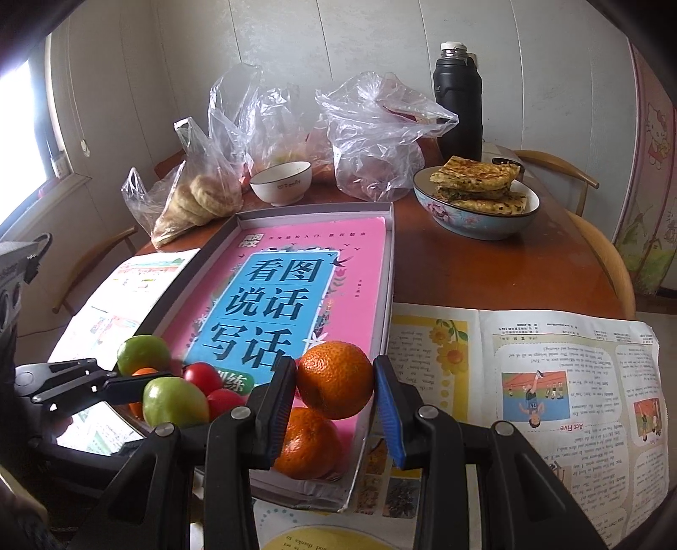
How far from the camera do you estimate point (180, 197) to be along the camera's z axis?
39.3 centimetres

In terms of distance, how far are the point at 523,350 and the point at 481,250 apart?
0.470ft

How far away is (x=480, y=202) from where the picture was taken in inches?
10.29

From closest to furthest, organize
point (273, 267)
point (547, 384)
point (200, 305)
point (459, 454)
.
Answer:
point (459, 454)
point (547, 384)
point (200, 305)
point (273, 267)

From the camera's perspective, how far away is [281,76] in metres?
0.796

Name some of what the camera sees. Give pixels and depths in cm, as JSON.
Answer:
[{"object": "white bowl", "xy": [281, 184], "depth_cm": 38.5}, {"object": "black flask", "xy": [457, 101], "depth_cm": 35.3}]

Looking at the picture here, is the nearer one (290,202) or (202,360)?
(202,360)

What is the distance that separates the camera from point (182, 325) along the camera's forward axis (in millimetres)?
237

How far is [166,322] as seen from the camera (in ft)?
0.773

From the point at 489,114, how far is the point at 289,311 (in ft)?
3.631

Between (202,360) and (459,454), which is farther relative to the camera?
(202,360)

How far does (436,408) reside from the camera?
7.7cm

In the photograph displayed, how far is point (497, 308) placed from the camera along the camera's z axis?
20.6 cm

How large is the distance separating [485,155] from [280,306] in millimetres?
700

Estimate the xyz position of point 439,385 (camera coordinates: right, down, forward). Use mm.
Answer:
(74, 64, 167)

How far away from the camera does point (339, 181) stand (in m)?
0.388

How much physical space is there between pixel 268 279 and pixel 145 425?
0.621ft

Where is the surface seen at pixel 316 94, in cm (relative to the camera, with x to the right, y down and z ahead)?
(-3.3, -34.4, 34.5)
